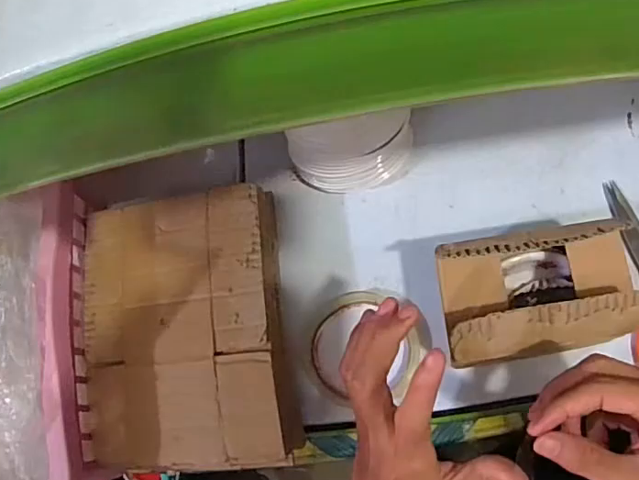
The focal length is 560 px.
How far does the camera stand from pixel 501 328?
32.7 cm

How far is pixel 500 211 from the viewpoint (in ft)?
1.486

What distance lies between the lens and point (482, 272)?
35.8 centimetres

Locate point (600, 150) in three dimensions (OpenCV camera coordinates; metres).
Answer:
(0.244, -0.078, 0.444)

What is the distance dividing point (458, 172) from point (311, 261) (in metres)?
0.148

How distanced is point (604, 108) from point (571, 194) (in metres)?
0.095

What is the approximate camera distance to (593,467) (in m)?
0.243

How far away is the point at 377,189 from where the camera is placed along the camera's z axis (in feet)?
1.588

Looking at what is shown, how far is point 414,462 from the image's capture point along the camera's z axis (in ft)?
0.888

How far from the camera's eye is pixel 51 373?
35.1cm

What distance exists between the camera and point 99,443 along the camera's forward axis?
15.64 inches

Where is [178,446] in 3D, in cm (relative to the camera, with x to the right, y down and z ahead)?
(-10.9, 14.8, 38.4)

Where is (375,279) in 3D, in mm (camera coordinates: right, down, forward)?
(46, 32, 462)

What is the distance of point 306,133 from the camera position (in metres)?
0.442

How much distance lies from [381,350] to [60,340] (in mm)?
234
